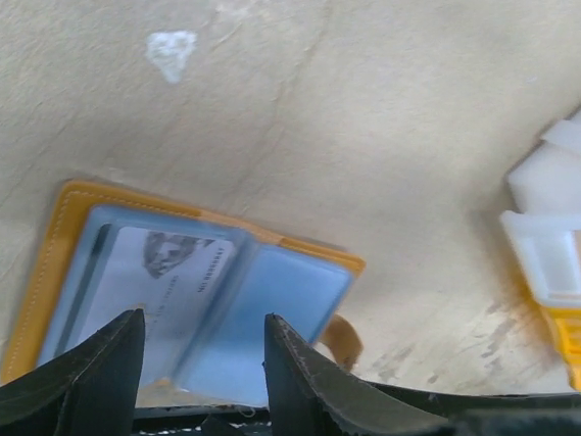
Query: After a quarter turn to the left, which edge would the printed card seen at (167,281) be closer to, the top or bottom?
Result: bottom
Query: To get the printed card seen at (167,281) centred in the shot as soon as possible, should the camera turn left or right?
Result: left
